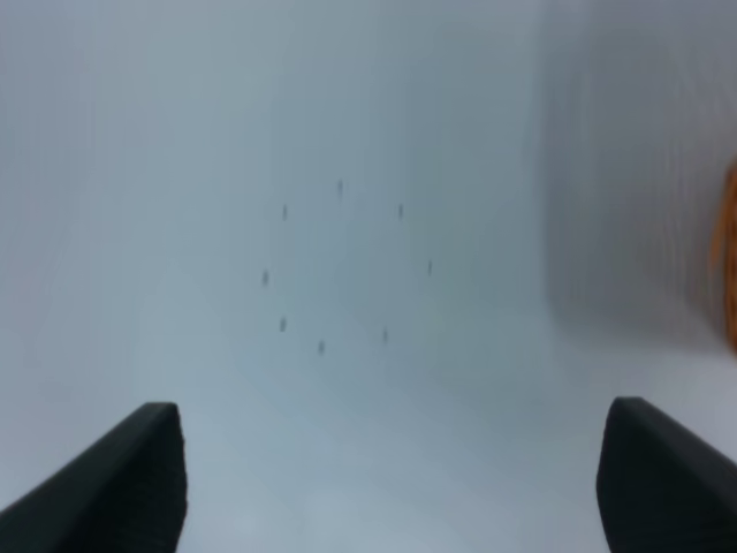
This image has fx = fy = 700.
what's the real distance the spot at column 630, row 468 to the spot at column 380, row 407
271 mm
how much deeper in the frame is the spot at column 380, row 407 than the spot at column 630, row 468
266 mm
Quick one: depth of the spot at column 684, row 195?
367 mm
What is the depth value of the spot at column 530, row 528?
389 mm
